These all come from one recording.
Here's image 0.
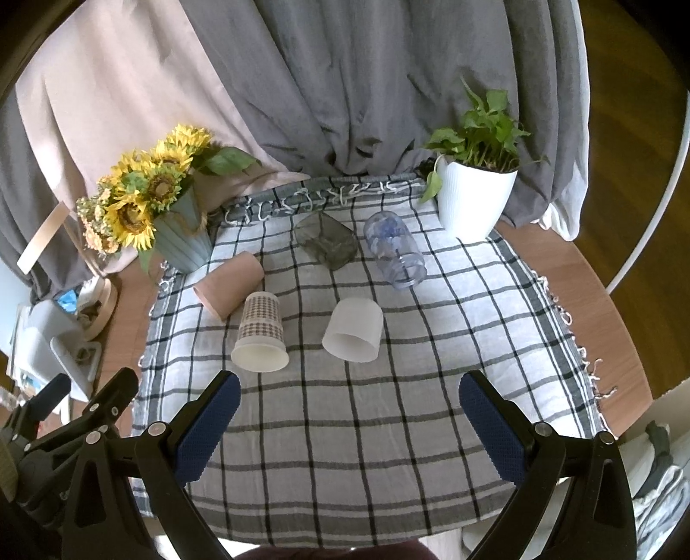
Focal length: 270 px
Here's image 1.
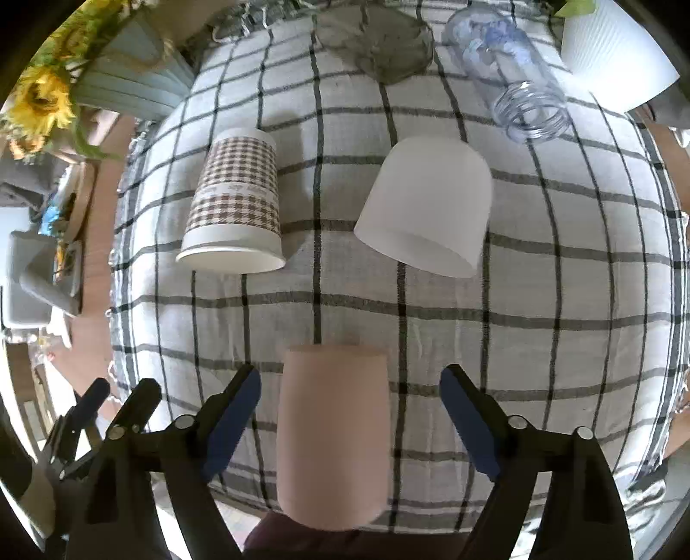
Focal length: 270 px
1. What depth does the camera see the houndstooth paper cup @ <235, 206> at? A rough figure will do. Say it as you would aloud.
Fourteen centimetres.
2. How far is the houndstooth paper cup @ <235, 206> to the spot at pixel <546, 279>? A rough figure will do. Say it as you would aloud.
Twenty-one centimetres.
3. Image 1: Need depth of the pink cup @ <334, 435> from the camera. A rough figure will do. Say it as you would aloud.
Twelve centimetres.
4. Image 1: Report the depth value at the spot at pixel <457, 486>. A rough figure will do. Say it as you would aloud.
Sixteen centimetres.
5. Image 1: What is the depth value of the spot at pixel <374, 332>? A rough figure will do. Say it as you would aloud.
Eighteen centimetres.
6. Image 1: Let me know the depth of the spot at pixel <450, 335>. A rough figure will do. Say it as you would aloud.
Seventeen centimetres.
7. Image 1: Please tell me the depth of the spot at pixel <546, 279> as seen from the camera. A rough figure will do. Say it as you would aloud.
Fifteen centimetres.
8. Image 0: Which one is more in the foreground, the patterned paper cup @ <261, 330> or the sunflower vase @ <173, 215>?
The patterned paper cup.
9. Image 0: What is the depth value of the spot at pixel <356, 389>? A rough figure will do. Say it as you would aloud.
Thirty-two centimetres.
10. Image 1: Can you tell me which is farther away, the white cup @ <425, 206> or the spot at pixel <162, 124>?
The spot at pixel <162, 124>.
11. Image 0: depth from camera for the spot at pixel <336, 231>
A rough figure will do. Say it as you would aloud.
Forty-three centimetres.
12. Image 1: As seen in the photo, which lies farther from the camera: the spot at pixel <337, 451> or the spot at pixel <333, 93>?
The spot at pixel <333, 93>.
